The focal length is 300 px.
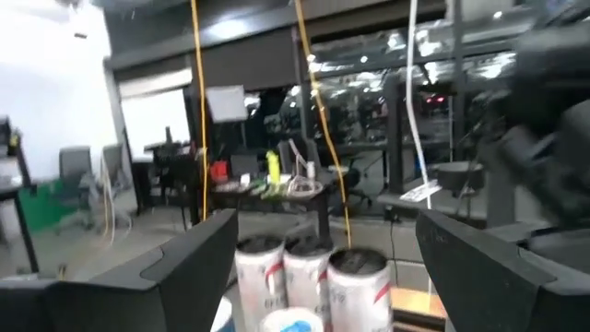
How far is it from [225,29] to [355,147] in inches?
67.75

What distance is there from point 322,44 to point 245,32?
2.385ft

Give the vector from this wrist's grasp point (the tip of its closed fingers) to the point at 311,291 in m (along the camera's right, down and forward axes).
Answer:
(0.003, 0.100, 0.179)

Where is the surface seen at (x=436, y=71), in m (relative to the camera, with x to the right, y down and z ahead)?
(1.192, -0.836, 2.545)

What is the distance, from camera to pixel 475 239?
0.079 meters

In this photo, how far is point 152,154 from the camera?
2254 mm

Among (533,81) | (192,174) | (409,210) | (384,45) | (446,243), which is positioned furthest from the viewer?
(384,45)

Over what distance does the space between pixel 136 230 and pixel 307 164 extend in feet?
7.805

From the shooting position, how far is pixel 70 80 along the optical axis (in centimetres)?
320.1

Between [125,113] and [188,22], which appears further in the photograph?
[125,113]

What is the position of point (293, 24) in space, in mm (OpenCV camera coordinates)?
(-36, -1284, 2643)

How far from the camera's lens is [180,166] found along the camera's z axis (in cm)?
220.8

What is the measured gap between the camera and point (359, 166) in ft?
10.581

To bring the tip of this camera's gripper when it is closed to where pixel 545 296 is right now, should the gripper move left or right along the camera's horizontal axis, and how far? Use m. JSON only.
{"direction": "right", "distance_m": 0.038}

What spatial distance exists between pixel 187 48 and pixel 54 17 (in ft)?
4.679

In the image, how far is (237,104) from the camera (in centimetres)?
301.7

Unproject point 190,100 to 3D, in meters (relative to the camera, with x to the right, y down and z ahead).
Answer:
(-1.153, -0.739, 3.196)

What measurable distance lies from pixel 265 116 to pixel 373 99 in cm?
112.9

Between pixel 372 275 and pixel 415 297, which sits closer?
pixel 372 275

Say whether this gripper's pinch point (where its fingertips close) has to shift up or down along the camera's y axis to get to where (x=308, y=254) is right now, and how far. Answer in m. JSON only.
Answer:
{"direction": "down", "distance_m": 0.066}

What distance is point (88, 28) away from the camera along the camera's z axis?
10.724 ft

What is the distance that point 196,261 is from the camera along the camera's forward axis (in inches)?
2.87

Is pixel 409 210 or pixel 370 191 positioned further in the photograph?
pixel 370 191

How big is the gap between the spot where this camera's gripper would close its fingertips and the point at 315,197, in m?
1.829

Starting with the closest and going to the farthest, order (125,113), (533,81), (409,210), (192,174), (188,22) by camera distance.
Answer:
(533,81) < (409,210) < (192,174) < (188,22) < (125,113)

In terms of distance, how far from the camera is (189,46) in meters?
3.029

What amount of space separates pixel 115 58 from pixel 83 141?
100.6 cm
